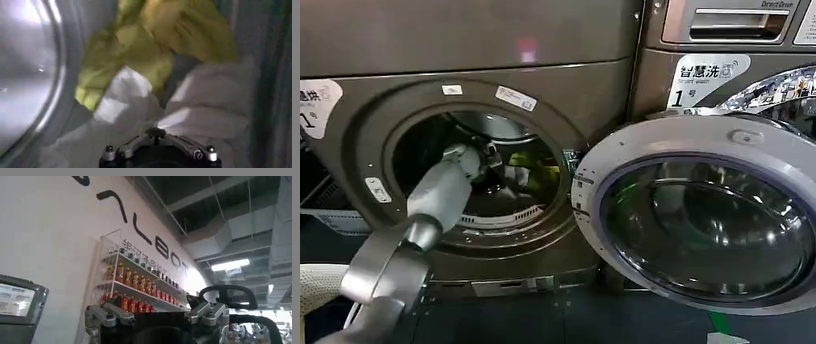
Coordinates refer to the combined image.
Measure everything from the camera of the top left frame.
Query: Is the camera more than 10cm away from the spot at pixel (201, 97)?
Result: Yes.
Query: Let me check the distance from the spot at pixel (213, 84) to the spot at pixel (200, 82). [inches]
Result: 1in.
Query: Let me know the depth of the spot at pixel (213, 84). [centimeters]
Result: 29cm.
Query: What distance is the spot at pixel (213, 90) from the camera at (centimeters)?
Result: 29cm.
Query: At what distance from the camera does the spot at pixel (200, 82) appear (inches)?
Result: 11in.
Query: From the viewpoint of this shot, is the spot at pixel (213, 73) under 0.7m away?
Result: Yes.
